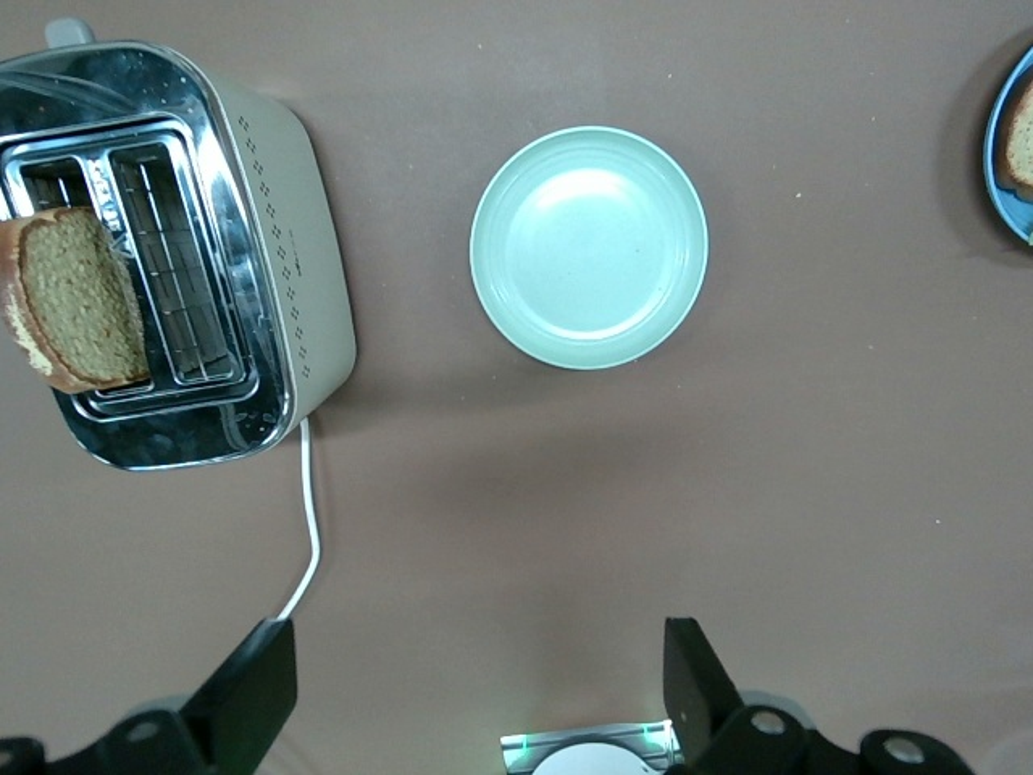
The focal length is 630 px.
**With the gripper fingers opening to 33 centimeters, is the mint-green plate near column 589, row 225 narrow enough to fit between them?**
Yes.

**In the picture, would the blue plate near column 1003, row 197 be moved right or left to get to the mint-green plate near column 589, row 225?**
Left.

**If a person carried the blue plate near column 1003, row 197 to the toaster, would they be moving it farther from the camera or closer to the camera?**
Closer.

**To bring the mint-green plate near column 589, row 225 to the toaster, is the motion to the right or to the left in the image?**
Left.

